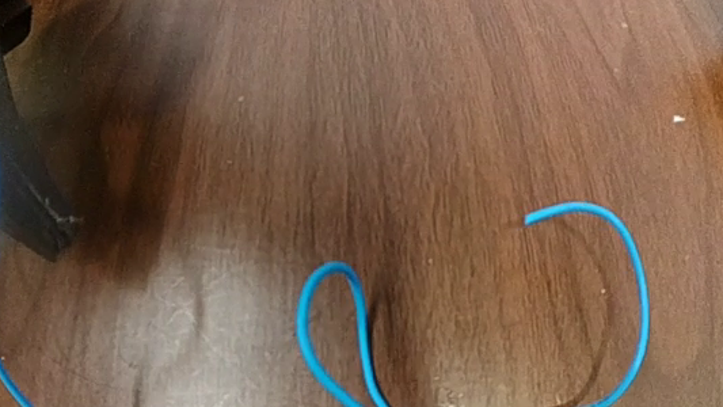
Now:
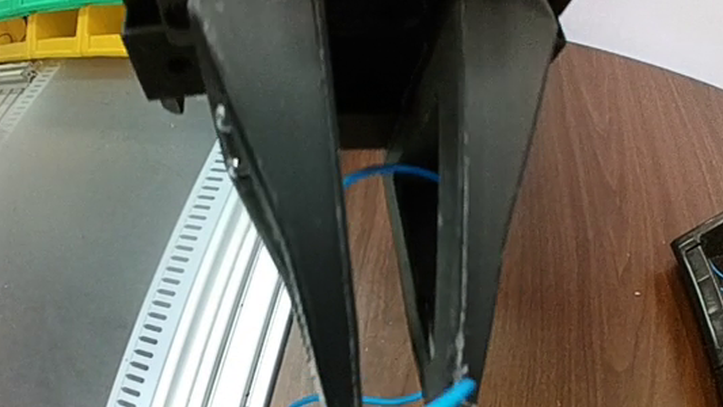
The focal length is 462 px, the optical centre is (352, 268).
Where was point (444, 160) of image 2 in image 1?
moved
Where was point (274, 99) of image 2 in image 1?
moved
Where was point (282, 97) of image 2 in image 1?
moved
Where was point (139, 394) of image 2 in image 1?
out of view
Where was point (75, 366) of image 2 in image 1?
out of view
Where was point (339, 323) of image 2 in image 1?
moved
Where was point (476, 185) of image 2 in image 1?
moved
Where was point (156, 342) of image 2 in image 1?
out of view
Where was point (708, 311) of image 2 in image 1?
out of view
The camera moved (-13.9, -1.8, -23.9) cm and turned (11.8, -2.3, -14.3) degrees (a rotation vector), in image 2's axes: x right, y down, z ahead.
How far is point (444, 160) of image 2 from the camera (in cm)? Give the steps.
In image 1: it moved, so can't triangulate
Estimated depth ≈ 7.6 cm
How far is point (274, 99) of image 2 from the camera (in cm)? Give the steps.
In image 1: it moved, so can't triangulate
Estimated depth ≈ 6.4 cm
